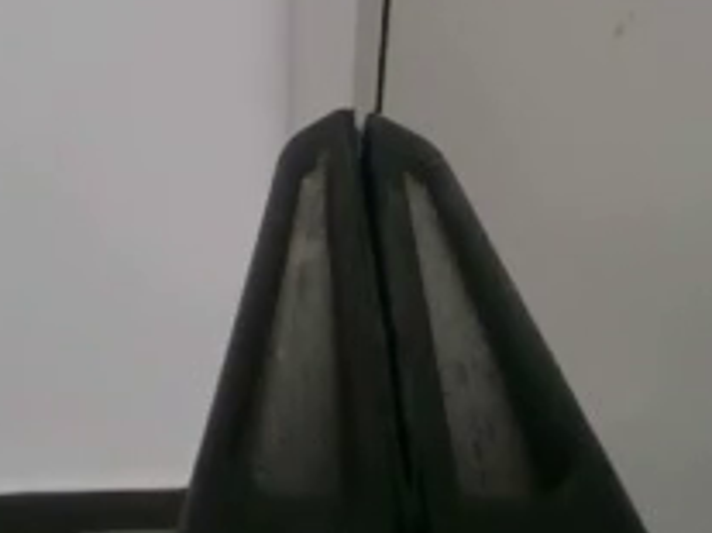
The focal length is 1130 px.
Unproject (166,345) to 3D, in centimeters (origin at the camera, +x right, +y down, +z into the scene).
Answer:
(-16.1, 6.6, 93.1)

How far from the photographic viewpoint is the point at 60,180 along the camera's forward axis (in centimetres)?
80.0

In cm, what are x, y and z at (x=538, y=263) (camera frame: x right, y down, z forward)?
(7.8, -0.2, 49.7)

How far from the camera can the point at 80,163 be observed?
79.3cm

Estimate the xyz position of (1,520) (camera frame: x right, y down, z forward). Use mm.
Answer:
(-341, 243, 1055)

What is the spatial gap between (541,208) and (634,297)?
80 millimetres

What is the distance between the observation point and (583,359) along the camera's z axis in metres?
0.551

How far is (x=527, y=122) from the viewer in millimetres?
443

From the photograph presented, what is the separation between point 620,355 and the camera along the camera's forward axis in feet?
1.814

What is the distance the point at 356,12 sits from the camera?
398 millimetres

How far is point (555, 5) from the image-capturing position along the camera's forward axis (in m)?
0.407

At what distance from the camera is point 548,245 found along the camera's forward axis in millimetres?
492

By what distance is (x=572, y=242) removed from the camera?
19.39 inches

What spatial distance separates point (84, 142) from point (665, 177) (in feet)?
1.471
